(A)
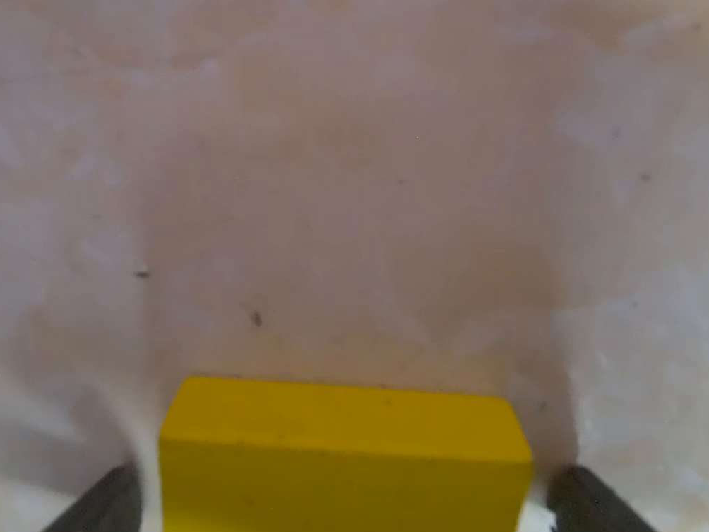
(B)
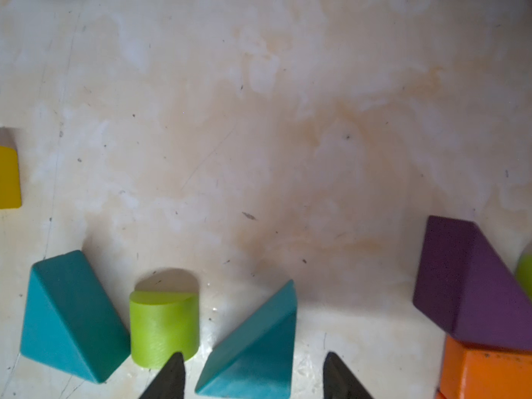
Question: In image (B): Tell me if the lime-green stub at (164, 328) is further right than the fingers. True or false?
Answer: False.

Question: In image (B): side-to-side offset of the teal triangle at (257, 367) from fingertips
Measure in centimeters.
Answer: 0.3 right

